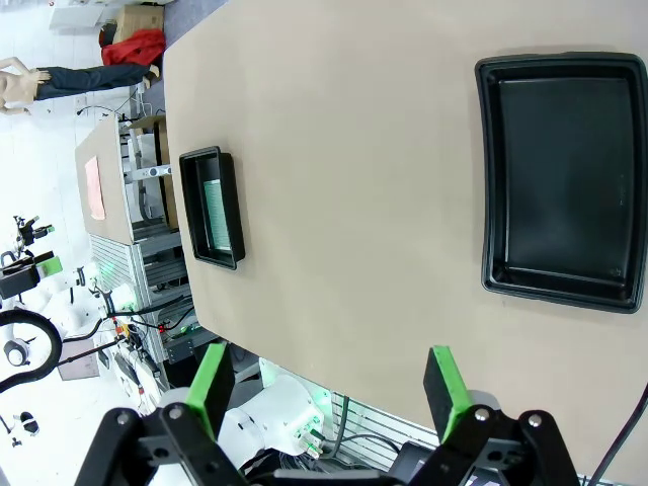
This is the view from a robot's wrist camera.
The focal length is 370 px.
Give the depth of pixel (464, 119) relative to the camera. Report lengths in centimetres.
28.9 cm.
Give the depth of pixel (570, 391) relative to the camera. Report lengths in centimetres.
26.9 cm.
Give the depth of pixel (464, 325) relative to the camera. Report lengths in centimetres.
33.8 cm.
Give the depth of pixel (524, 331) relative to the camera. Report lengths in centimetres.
29.5 cm.
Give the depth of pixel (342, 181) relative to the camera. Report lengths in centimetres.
39.9 cm.
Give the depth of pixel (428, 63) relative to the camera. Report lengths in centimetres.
29.4 cm.
